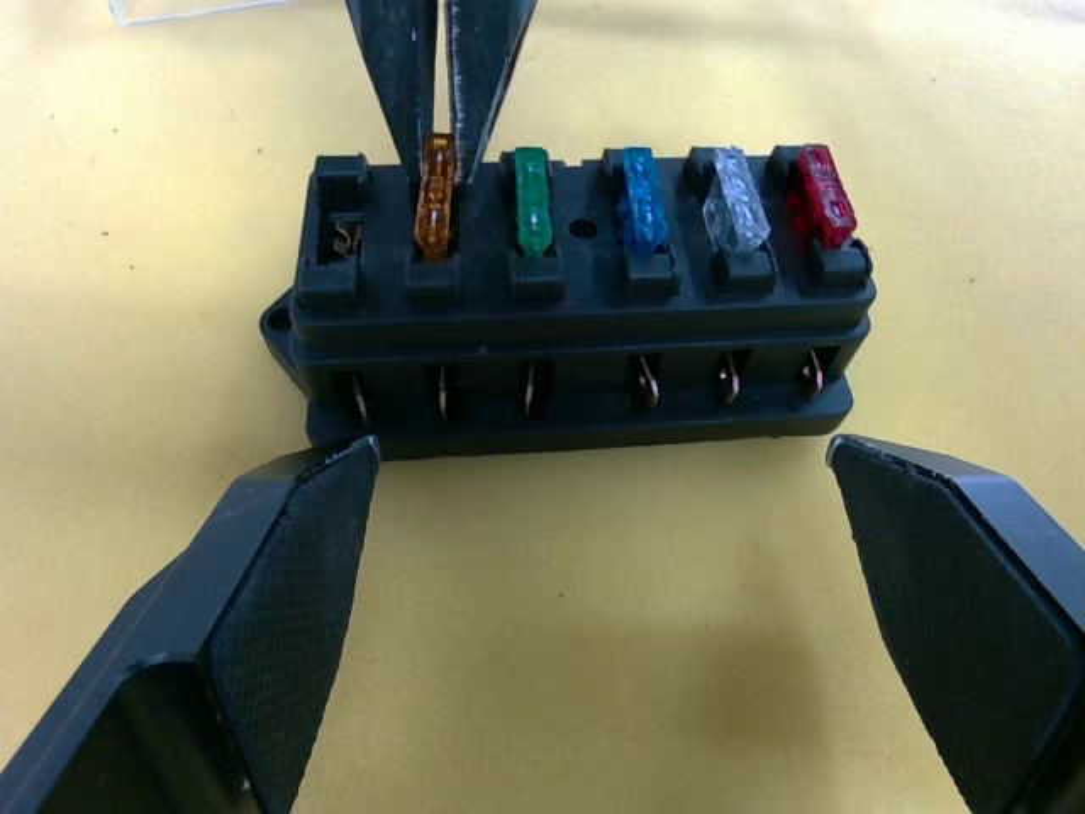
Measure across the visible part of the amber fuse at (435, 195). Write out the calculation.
Physical size ≈ 2.0 cm
Edges: (430, 260), (441, 133)
Size in pixels = √((441 − 430)² + (260 − 133)²) = 127 px
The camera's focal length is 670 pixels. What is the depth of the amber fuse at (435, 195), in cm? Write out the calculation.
Distance = focal length × physical size ÷ size in pixels = 670 × 2.0 ÷ 127 = 10.6 cm
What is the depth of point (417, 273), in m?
0.097
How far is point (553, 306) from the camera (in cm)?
10.0
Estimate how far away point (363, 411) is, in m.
0.106
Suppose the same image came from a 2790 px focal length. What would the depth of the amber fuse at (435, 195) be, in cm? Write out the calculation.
Distance = focal length × physical size ÷ size in pixels = 2790 × 2.0 ÷ 127 = 43.9 cm
